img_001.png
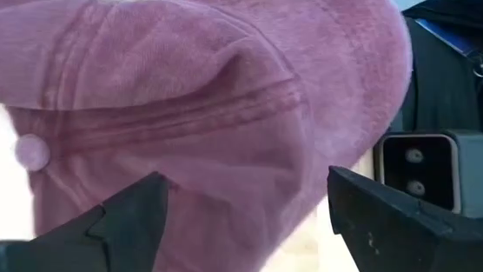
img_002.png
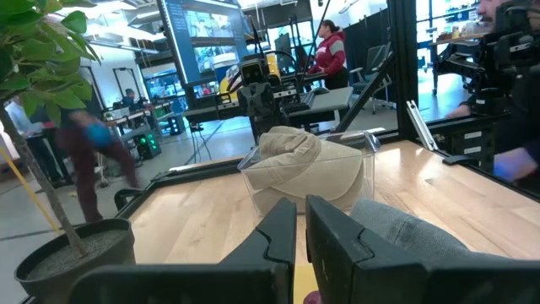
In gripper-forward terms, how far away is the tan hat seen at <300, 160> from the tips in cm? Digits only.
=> 34.5
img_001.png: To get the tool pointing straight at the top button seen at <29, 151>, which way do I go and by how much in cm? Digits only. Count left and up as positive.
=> [9.3, 0.4]
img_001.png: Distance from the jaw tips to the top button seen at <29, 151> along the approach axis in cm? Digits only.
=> 1.3
